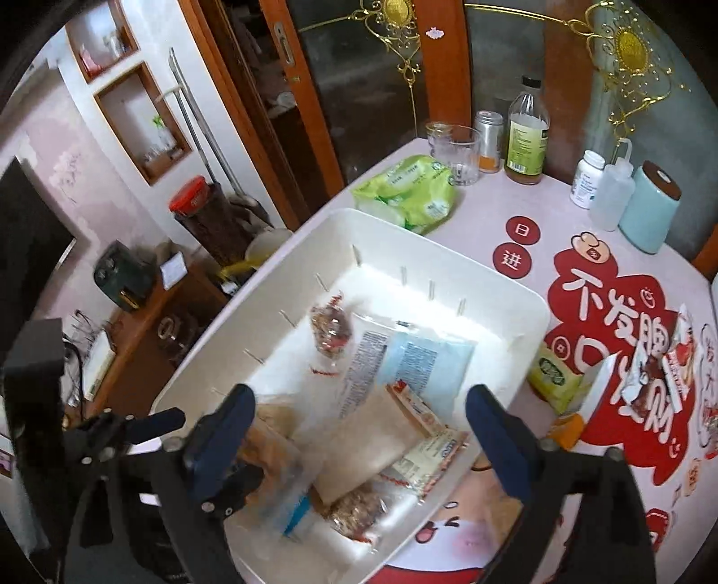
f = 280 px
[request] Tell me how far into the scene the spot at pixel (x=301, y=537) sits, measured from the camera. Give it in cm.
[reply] 19.8 cm
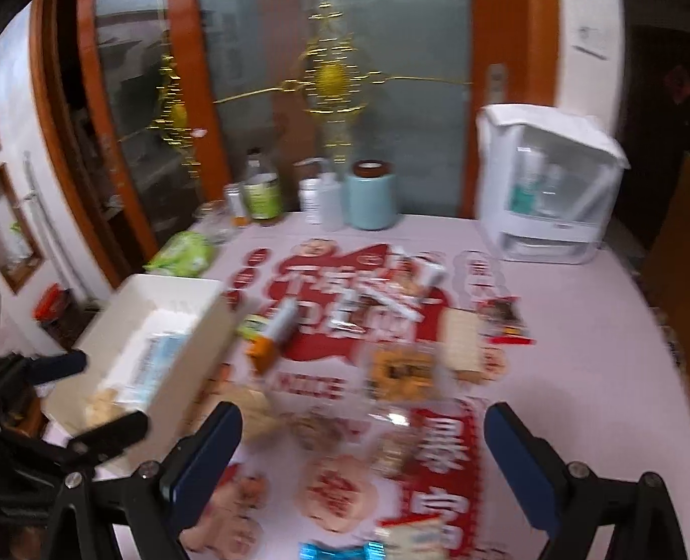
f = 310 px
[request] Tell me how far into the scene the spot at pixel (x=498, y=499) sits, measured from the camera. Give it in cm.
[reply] 24.3 cm
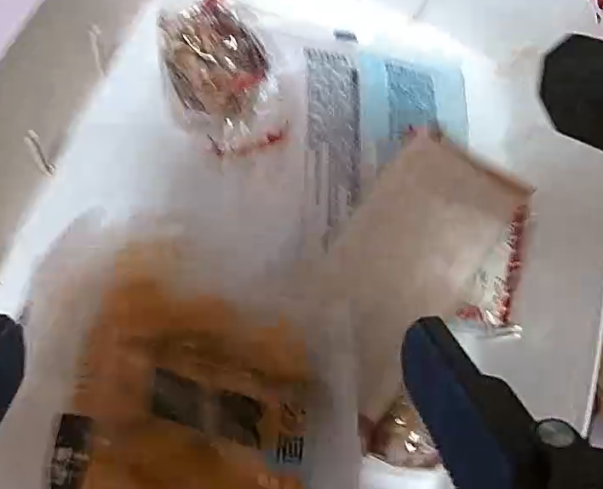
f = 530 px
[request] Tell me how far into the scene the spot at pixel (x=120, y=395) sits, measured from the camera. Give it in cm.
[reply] 14.3 cm
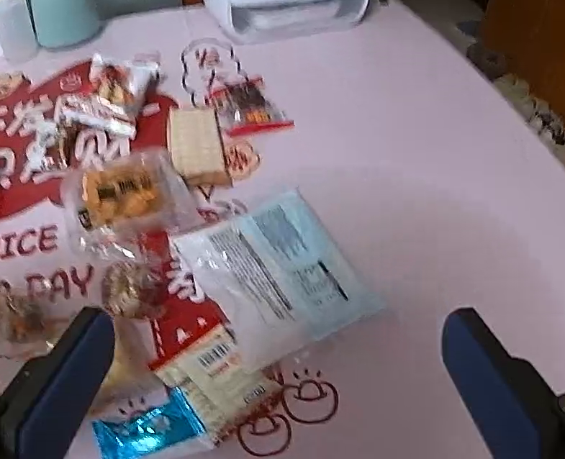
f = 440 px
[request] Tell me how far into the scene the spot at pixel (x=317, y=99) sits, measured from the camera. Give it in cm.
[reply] 55.0 cm
